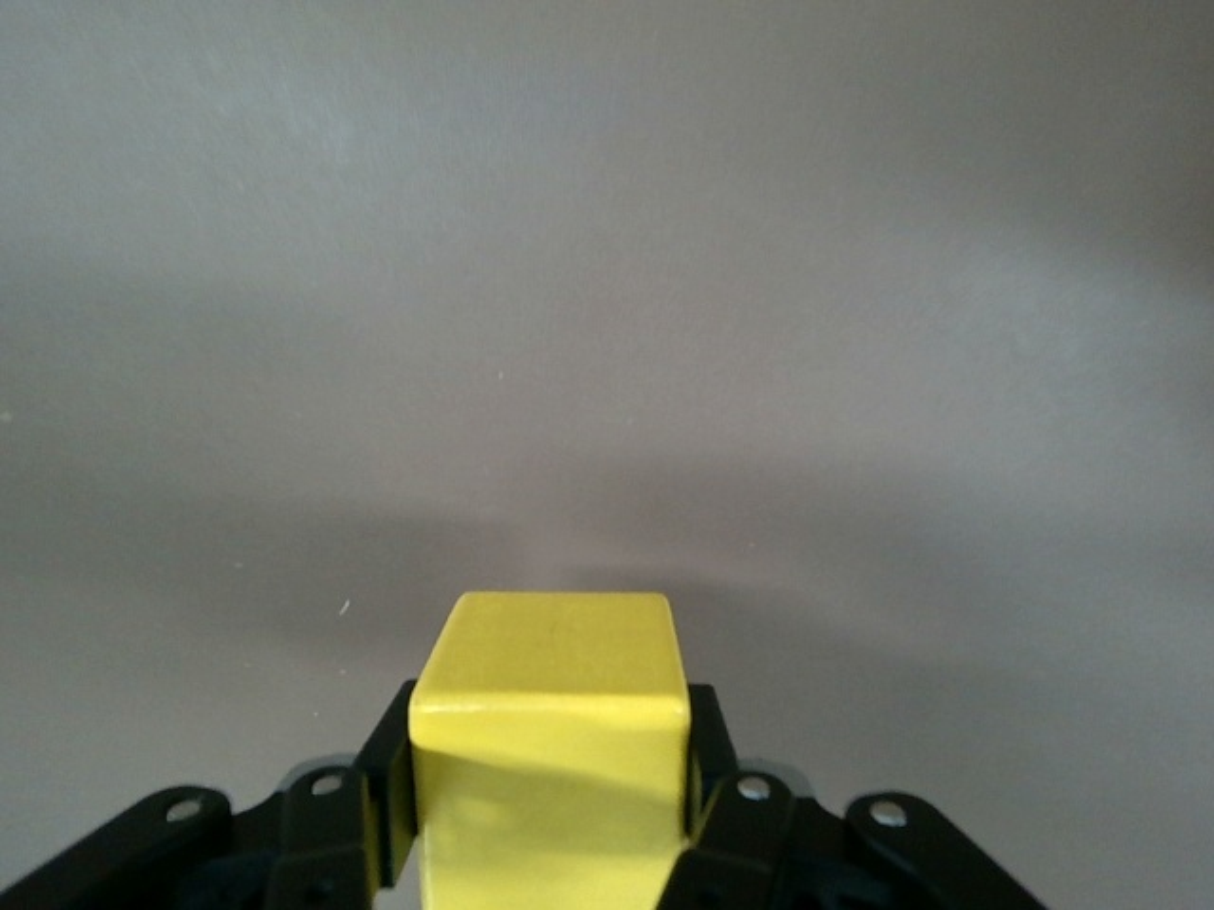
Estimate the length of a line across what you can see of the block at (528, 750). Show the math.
Physical size ≈ 4.9 cm
Edges: (412, 750), (691, 750)
Apparent size = 691 − 412 = 279 px
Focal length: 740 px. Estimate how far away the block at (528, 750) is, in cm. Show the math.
Distance from the camera = focal length × physical size ÷ apparent size = 740 × 4.9 ÷ 279 = 13.0 cm
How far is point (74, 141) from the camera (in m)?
0.234
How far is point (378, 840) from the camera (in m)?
0.123
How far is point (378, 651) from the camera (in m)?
0.267
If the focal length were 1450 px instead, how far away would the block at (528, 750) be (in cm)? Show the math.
Distance from the camera = focal length × physical size ÷ apparent size = 1450 × 4.9 ÷ 279 = 25.5 cm
